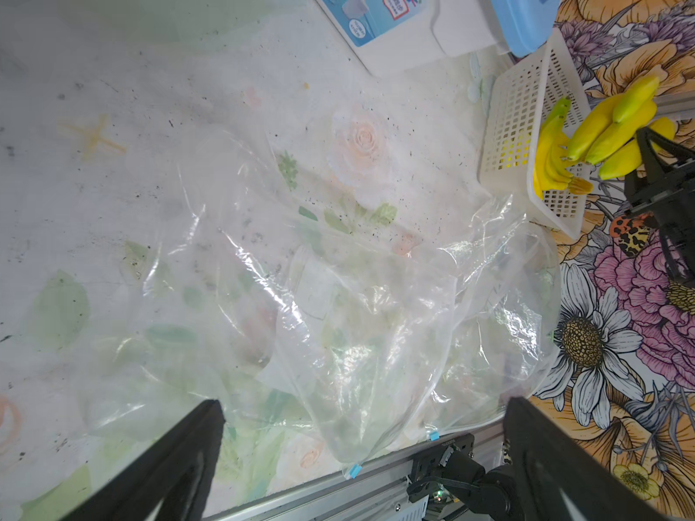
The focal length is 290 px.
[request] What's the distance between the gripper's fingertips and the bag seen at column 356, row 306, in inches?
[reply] Looks like 10.6 inches.
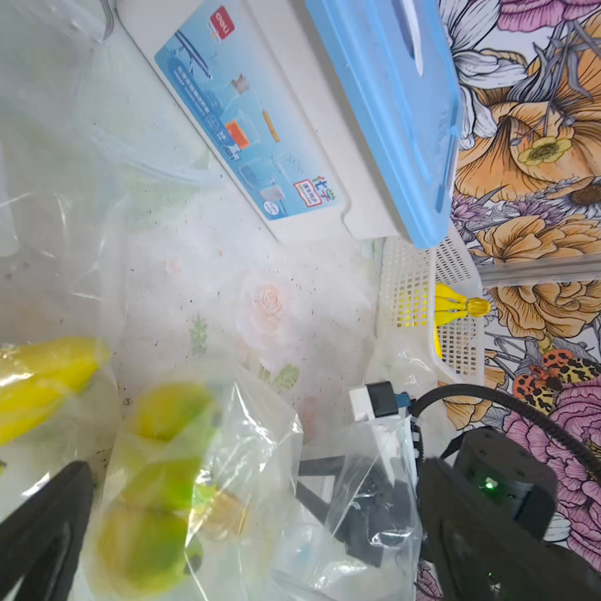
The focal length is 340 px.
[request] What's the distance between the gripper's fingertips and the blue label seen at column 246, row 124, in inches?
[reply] Looks like 10.9 inches.
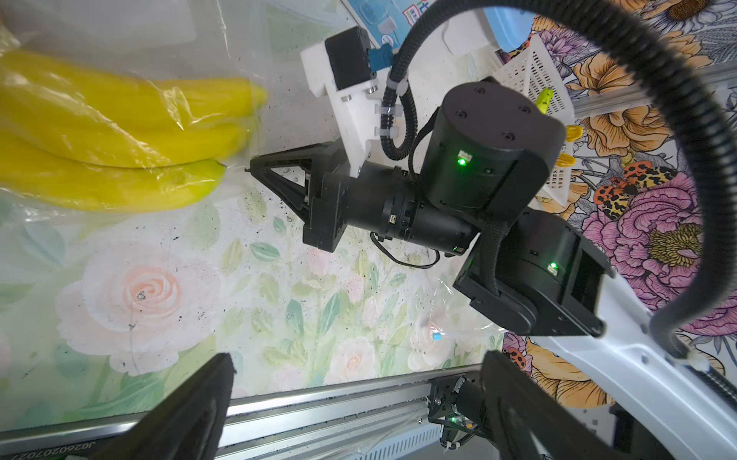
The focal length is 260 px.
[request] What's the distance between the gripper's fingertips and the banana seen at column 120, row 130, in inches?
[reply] Looks like 8.8 inches.
